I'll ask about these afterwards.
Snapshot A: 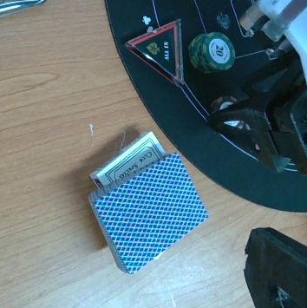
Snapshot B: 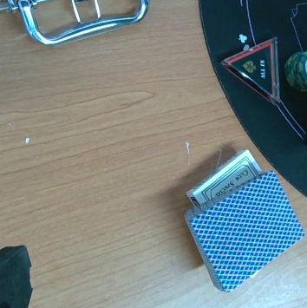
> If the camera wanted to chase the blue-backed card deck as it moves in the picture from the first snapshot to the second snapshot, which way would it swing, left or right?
Right.
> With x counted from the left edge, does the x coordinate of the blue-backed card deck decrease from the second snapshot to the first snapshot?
Yes.
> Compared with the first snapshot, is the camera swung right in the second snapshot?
No.
